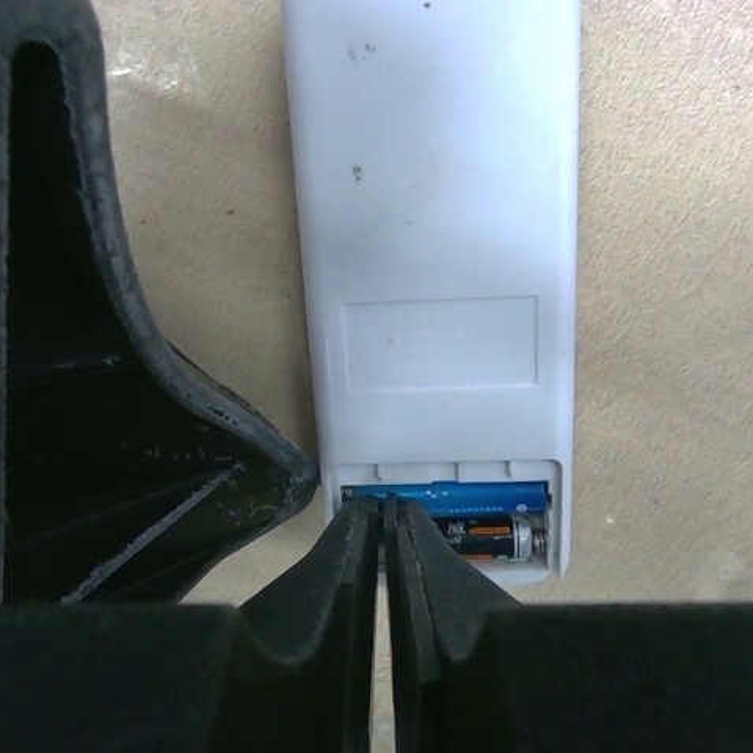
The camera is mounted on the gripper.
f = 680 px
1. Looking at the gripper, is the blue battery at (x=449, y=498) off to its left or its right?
Right
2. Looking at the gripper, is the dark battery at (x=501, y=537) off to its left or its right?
Right
